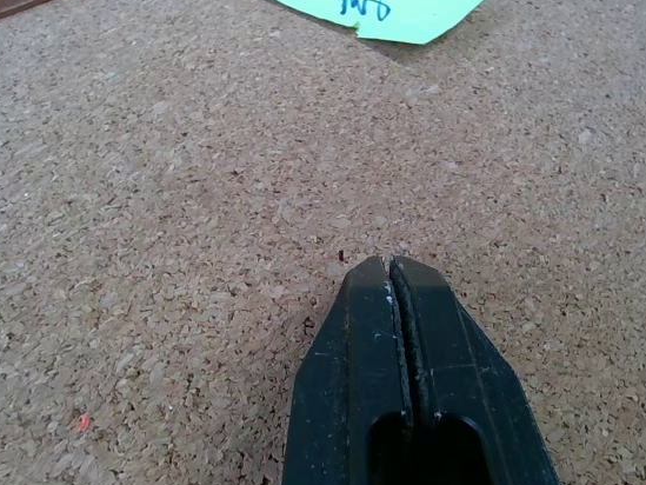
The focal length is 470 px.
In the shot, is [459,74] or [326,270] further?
[459,74]

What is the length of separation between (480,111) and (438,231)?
0.054 metres

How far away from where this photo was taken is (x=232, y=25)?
0.173 metres

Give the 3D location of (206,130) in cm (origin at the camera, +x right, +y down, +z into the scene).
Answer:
(-3.4, -3.3, 13.7)

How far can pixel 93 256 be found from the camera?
110 millimetres

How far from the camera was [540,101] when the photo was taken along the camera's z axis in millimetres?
151

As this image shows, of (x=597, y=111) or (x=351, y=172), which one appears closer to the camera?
(x=351, y=172)

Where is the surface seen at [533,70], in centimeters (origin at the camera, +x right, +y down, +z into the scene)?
(7.6, -6.2, 16.2)

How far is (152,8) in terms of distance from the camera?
7.05 inches

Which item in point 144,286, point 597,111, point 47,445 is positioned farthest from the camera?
point 597,111

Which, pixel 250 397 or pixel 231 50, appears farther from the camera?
pixel 231 50

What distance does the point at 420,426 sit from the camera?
0.061 meters

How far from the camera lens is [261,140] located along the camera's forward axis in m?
0.135

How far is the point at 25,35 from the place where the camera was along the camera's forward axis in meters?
0.165

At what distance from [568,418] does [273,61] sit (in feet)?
0.450

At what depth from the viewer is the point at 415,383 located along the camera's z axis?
64 mm

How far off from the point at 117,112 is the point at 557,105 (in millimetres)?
140

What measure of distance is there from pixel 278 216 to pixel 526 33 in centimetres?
13.3

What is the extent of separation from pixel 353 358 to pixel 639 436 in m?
0.064

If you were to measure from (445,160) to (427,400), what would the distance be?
8.7 cm

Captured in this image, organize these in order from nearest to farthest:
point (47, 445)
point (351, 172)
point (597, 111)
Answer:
1. point (47, 445)
2. point (351, 172)
3. point (597, 111)

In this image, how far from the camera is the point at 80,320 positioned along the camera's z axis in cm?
10.0

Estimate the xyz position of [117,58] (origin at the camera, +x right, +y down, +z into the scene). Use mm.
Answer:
(-70, -63, 158)
